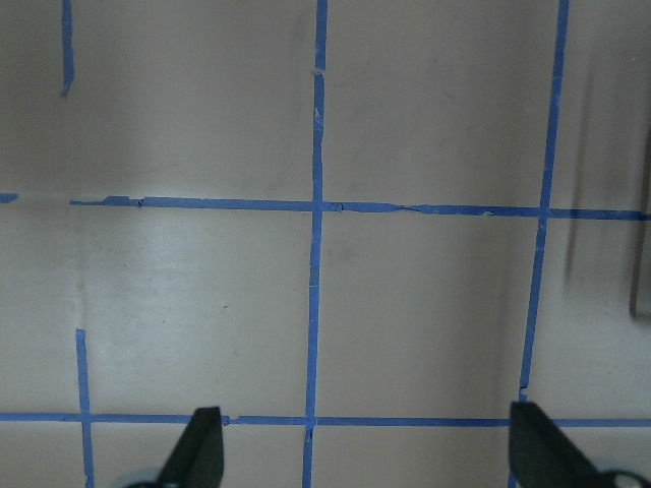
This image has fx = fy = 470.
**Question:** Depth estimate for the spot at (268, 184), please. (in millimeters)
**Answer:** about 481 millimeters

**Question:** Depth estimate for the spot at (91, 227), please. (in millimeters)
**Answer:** about 481 millimeters

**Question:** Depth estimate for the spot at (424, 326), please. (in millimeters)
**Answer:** about 514 millimeters

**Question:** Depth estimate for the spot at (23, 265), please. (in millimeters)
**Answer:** about 485 millimeters

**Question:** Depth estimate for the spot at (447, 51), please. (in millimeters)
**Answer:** about 465 millimeters

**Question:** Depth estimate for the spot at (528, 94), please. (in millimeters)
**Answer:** about 475 millimeters

